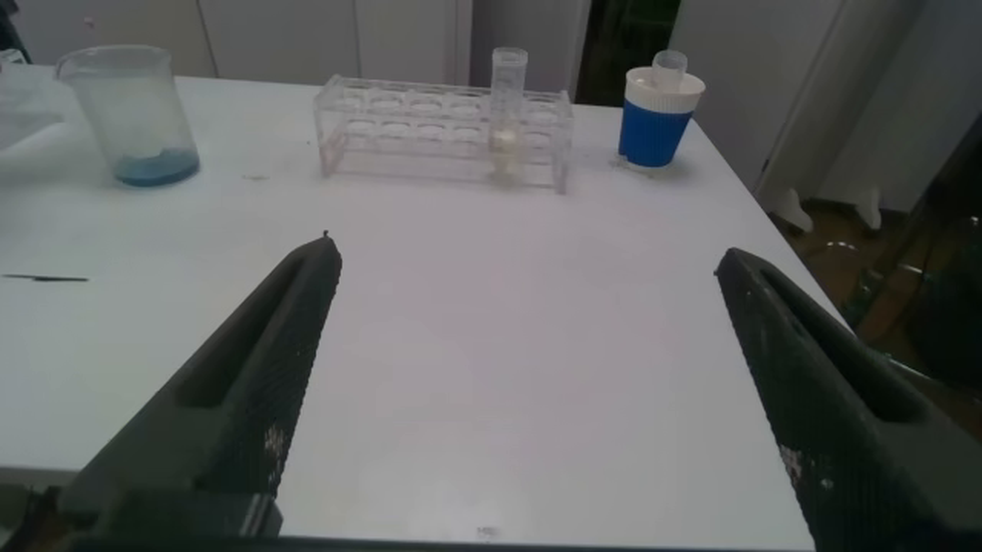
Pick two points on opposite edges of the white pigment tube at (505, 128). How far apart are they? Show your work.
Actual span ≈ 12.3 cm
Endpoints: (503, 184), (509, 48)
Span in the image = √((509 - 503)² + (184 - 48)²) = 136 px
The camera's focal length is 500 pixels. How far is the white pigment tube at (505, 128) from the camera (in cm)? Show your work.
Distance = focal length · actual span / span in the image = 500 · 12.3 / 136 = 45.2 cm
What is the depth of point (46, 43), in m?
1.22
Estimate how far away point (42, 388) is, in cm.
28.5
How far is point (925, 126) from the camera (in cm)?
160.9
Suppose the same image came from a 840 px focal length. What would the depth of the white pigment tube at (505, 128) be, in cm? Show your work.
Distance = focal length · actual span / span in the image = 840 · 12.3 / 136 = 76.0 cm
